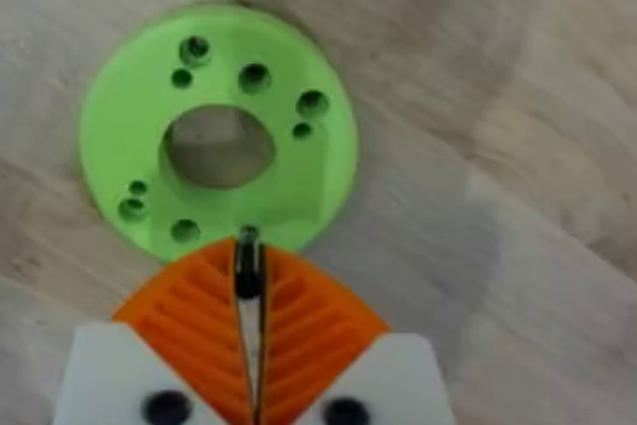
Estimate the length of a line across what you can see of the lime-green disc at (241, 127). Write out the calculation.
Actual size ≈ 8.6 cm
Opposite edges: (79, 141), (354, 118)
Apparent size = √((354 - 79)² + (141 - 118)²) = 276 px
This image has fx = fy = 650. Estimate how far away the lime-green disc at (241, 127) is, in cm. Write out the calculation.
Distance from the camera = focal length × actual size / apparent size = 650 × 8.6 / 276 = 20.3 cm
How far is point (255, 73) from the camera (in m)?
0.20
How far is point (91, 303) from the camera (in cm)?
26.1
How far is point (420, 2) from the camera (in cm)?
20.0
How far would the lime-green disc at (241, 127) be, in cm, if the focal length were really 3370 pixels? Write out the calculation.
Distance from the camera = focal length × actual size / apparent size = 3370 × 8.6 / 276 = 105.0 cm
